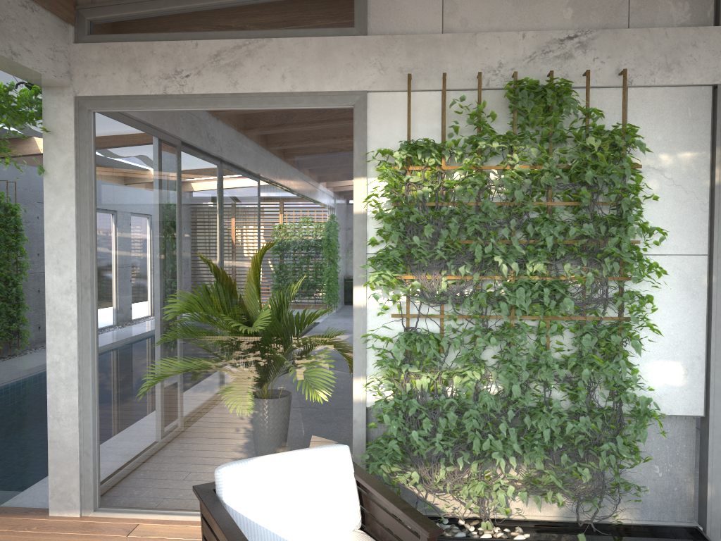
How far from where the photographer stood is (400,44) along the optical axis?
12.1 feet

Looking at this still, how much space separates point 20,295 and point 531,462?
8878 millimetres

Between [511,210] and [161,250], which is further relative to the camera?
[161,250]

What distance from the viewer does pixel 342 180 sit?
3797mm

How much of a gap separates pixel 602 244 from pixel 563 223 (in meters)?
0.25

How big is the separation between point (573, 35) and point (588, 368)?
1.90 metres

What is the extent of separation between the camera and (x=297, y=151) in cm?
381

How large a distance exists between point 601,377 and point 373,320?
134 centimetres

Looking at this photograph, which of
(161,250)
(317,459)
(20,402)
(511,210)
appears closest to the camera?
(317,459)

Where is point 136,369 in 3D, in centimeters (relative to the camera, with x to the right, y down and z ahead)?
(-142, 63, 396)

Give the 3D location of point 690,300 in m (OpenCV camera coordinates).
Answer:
(1.91, 0.17, 3.62)

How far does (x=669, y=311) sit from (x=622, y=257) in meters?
0.47

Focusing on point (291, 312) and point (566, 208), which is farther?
point (291, 312)

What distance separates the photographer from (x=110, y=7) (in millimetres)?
3846

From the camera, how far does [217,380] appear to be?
391 cm

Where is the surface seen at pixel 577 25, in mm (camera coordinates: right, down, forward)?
(1259, -1422, 3618)

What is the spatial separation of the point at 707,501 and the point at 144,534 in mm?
3327

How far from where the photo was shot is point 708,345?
3634mm

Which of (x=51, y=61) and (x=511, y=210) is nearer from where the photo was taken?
(x=511, y=210)

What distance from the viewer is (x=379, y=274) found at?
361cm

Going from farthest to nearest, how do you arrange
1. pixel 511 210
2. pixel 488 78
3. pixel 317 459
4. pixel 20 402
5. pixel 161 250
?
pixel 20 402 → pixel 161 250 → pixel 488 78 → pixel 511 210 → pixel 317 459

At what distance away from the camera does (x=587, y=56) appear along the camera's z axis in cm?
359

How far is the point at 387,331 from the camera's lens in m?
3.79
